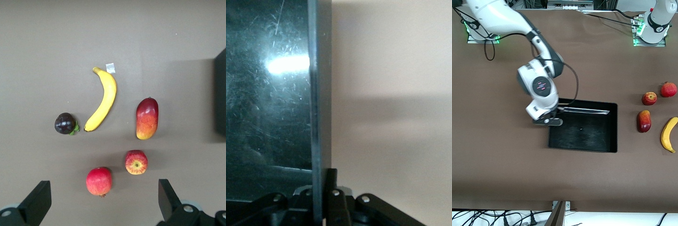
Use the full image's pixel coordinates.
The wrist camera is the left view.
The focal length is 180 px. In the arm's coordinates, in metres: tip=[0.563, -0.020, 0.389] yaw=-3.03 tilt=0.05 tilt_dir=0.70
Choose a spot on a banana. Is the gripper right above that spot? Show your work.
Banana: pixel (102, 101)
Going straight down, the gripper lands at: (118, 120)
Offset right in the picture ≈ -0.044 m
Offset up in the picture ≈ 0.061 m
Picture right, in the arm's axes = (cos(yaw), sin(yaw)) = (cos(-3.03), sin(-3.03)) = (-0.994, -0.111)
Picture up, in the arm's axes = (-sin(yaw), cos(yaw)) = (0.111, -0.994)
Move = offset right × picture right + offset up × picture up = -0.044 × (-0.994, -0.111) + 0.061 × (0.111, -0.994) = (0.051, -0.056) m
New position = tip + move = (0.563, -0.020) + (0.051, -0.056) = (0.614, -0.076) m
Distance to move = √(0.051² + (-0.056)²) = 0.076 m
Lined up (within 0.02 m)? 0.076 ≥ 0.02, so no
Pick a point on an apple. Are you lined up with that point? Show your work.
Apple: pixel (136, 162)
Going straight down, the gripper lands at: (118, 120)
Offset right in the picture ≈ 0.048 m
Offset up in the picture ≈ -0.110 m
Picture right, in the arm's axes = (cos(yaw), sin(yaw)) = (cos(-3.03), sin(-3.03)) = (-0.994, -0.111)
Picture up, in the arm's axes = (-sin(yaw), cos(yaw)) = (0.111, -0.994)
Move = offset right × picture right + offset up × picture up = 0.048 × (-0.994, -0.111) + (-0.110) × (0.111, -0.994) = (-0.060, 0.104) m
New position = tip + move = (0.563, -0.020) + (-0.060, 0.104) = (0.503, 0.084) m
Distance to move = √((-0.060)² + 0.104²) = 0.120 m
Lined up (within 0.02 m)? 0.120 ≥ 0.02, so no
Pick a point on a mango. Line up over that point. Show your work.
Mango: pixel (147, 118)
Going straight down, the gripper lands at: (118, 120)
Offset right in the picture ≈ 0.079 m
Offset up in the picture ≈ 0.013 m
Picture right, in the arm's axes = (cos(yaw), sin(yaw)) = (cos(-3.03), sin(-3.03)) = (-0.994, -0.111)
Picture up, in the arm's axes = (-sin(yaw), cos(yaw)) = (0.111, -0.994)
Move = offset right × picture right + offset up × picture up = 0.079 × (-0.994, -0.111) + 0.013 × (0.111, -0.994) = (-0.077, -0.022) m
New position = tip + move = (0.563, -0.020) + (-0.077, -0.022) = (0.486, -0.042) m
Distance to move = √((-0.077)² + (-0.022)²) = 0.080 m
Lined up before moving (within 0.02 m)? 0.080 ≥ 0.02, so no
